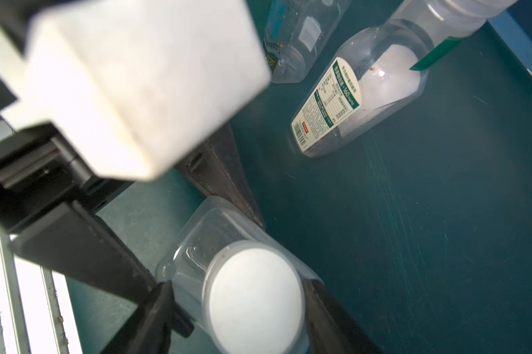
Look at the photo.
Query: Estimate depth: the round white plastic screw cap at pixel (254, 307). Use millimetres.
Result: 86
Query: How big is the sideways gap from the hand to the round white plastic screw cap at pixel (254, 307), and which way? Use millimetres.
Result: 7 right
